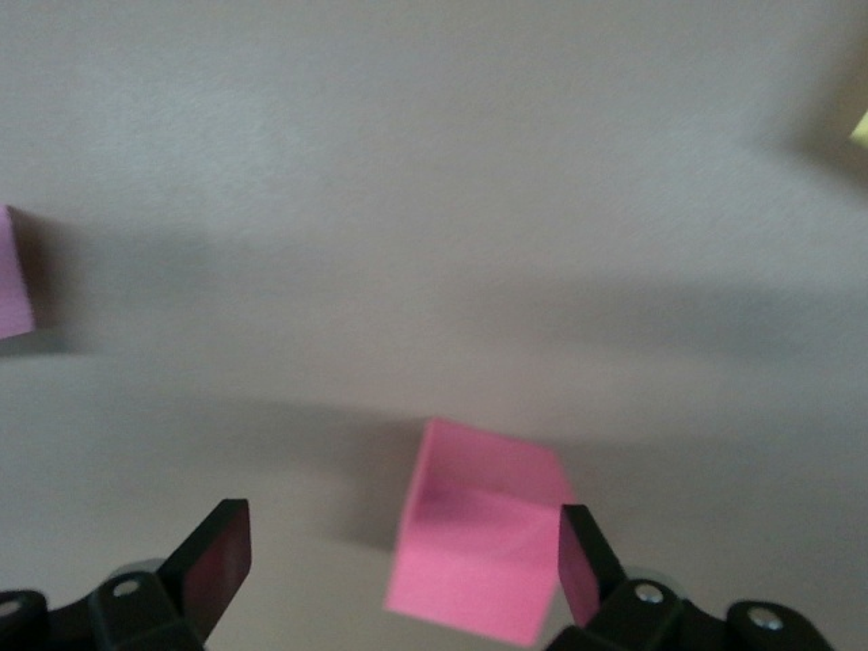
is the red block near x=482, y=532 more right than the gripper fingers Yes.
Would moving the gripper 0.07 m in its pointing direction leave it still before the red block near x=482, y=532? No.
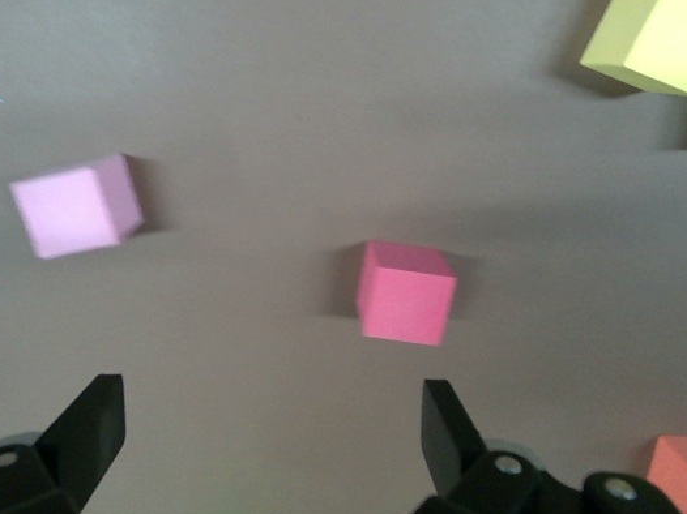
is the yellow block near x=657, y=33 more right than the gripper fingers Yes.
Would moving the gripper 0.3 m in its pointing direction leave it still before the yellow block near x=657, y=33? No.
